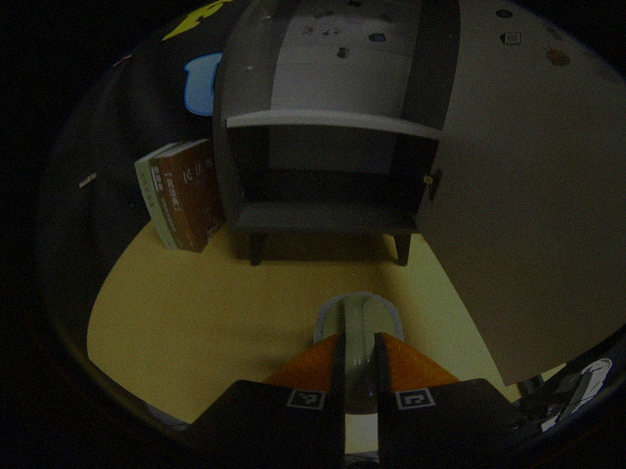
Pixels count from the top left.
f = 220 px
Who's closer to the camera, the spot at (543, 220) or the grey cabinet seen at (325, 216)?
spot at (543, 220)
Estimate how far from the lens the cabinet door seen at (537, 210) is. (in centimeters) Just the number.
12.0
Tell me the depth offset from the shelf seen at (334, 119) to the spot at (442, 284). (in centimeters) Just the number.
14.2
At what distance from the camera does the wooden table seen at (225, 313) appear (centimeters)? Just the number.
36.3
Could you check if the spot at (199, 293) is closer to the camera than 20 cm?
No
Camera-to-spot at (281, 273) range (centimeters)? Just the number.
44.8
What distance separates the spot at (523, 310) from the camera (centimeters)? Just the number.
12.8
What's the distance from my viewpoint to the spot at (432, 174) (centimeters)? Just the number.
30.8
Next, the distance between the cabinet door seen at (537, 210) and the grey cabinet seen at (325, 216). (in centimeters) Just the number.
33.7
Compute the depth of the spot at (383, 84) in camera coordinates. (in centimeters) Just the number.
43.3
